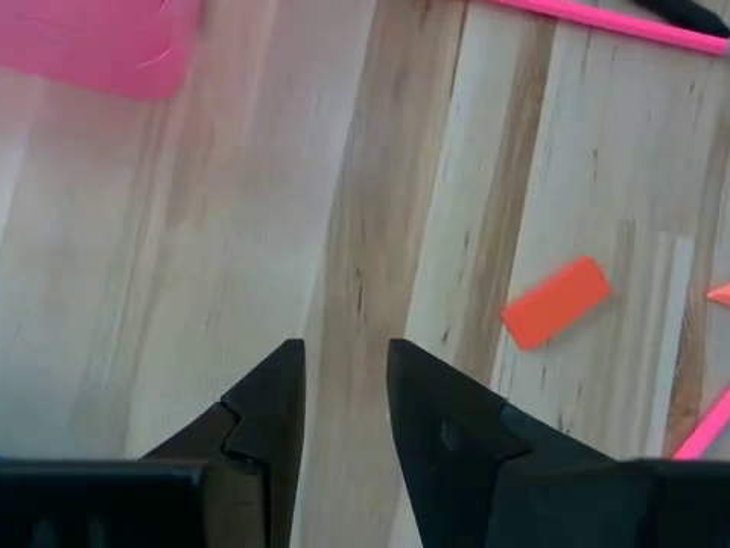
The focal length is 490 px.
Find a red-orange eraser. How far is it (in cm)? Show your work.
Location: (560, 302)
Edges: (511, 334), (603, 272)
Apparent span = sqrt((603 - 511)^2 + (334 - 272)^2) = 111 px
Real span ≈ 5.4 cm
Distance from the camera = focal length * real span / apparent span = 490 * 5.4 / 111 = 23.8 cm
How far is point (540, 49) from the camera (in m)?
0.235
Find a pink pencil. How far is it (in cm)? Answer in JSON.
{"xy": [726, 408], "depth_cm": 23.2}
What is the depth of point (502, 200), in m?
0.229
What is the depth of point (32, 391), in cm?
20.6
